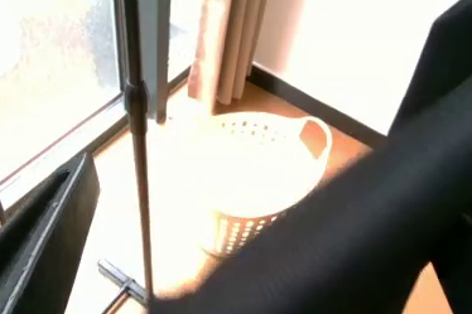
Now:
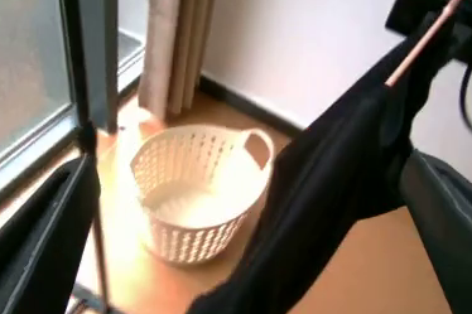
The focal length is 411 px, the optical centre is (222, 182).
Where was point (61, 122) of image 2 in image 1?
[111, 110]
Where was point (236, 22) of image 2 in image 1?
[292, 6]
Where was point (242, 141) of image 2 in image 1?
[298, 129]
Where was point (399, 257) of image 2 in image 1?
hidden
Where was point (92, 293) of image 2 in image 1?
[136, 282]
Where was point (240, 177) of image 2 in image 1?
[294, 166]
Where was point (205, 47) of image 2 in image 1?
[258, 34]
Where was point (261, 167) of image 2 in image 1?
[316, 156]
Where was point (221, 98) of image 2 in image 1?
[272, 91]
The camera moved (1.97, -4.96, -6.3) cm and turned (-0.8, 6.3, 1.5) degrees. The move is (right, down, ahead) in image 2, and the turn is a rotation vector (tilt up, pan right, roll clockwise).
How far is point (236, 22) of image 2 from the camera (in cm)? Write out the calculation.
Same point in image 1: (292, 6)
Lens distortion: small
Without the rotation = (292, 6) rotated by (0.8, -6.3, -1.5) degrees = (242, 0)
Parallax in y = 0 - 22 = -22 px
Pixels from centre = 0 - 182 = -182 px
Depth = (focal length · move down - pixels from centre · move ahead) / parallax = (411 · (-4.96) - (-182) · (-6.3)) / (-22) = (-2038.56 - 1146.6) / (-22) = -3185.16 / (-22) = 144.8 cm
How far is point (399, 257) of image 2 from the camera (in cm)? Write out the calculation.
Same point in image 1: hidden, so can't triangulate
Depth ≈ 153.2 cm
